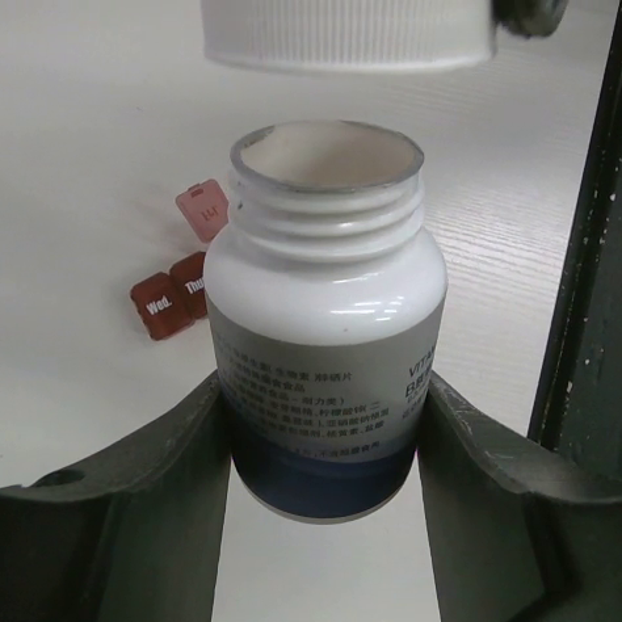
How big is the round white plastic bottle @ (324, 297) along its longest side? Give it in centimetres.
9.1

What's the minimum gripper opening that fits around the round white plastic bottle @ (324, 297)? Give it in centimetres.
4.5

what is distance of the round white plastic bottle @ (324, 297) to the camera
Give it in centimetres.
8.9

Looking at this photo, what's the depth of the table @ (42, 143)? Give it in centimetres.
35.6

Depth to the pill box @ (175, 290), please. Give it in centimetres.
32.8

